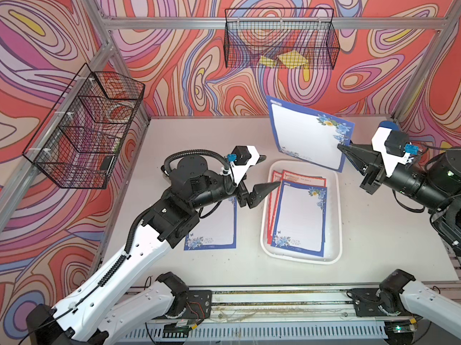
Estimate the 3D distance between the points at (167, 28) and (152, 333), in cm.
96.4
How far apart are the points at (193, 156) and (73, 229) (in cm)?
56.3
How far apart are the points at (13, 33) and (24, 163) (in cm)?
30.0
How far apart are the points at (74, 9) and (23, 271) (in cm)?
73.0
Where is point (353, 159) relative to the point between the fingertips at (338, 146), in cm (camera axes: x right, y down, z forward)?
2.8, 2.7, -0.6
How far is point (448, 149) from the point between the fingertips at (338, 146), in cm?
18.4
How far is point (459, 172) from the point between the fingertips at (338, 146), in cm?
20.4
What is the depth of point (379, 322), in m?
0.72
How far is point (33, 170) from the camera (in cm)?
61.4
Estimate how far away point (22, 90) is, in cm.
61.9
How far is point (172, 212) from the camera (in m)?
0.51
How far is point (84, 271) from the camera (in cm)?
83.2
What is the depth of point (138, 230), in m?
0.48
